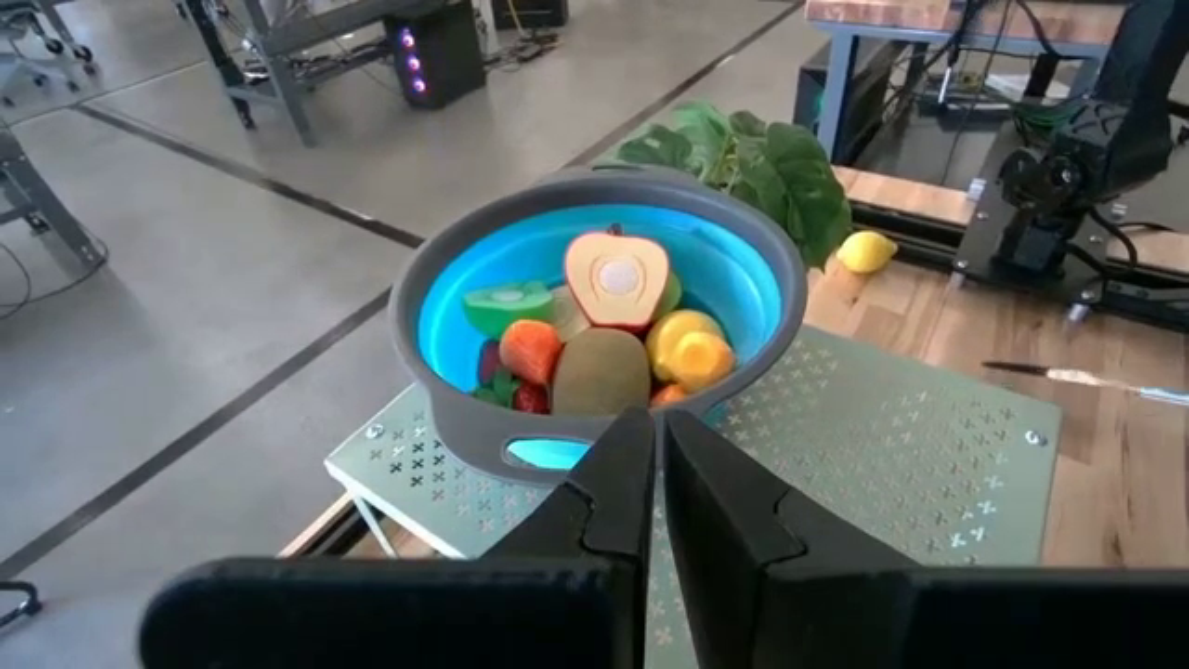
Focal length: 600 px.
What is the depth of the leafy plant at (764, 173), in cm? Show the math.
Real size ≈ 14.9 cm
Opposite edges: (674, 123), (850, 221)
Size in pixels = √((850 - 674)² + (221 - 123)²) = 201 px
Distance = focal length · real size / size in pixels = 600 · 14.9 / 201 = 44.5 cm
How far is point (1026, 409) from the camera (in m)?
0.310
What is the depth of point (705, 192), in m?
0.342
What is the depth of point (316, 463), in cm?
159.0
